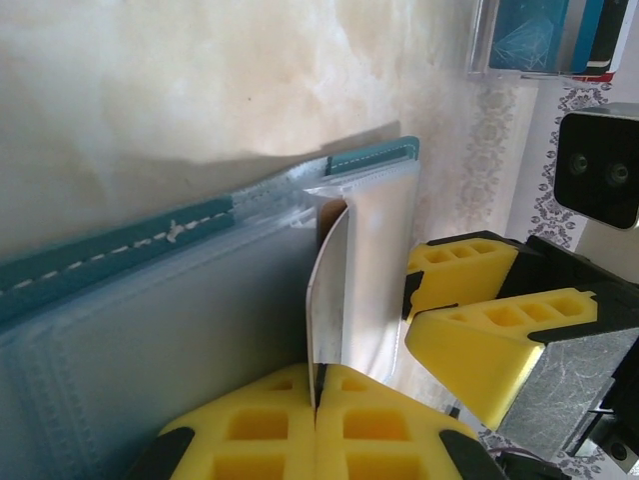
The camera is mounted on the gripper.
Q: So is the holder at (100, 262) further from the camera than 0.02 meters, would you say? Answer yes or no.
A: yes
Q: How far does the camera sit from pixel (531, 318)? [metres] Number only.
A: 0.129
Q: Give the depth of pixel (157, 82) relative to the camera. [metres] Number only.
A: 0.061
Q: From where the camera sits, does pixel (529, 381) lie nearer than pixel (215, 250)? Answer yes or no.
A: no
Q: Give the depth of pixel (623, 232) relative to the camera. [metres] Number only.
A: 0.160
Q: How far is the holder at (100, 262) located from pixel (347, 163)? [metres] Number only.
A: 0.072
Q: Let me know the depth of pixel (347, 163). [metres] Number only.
A: 0.112
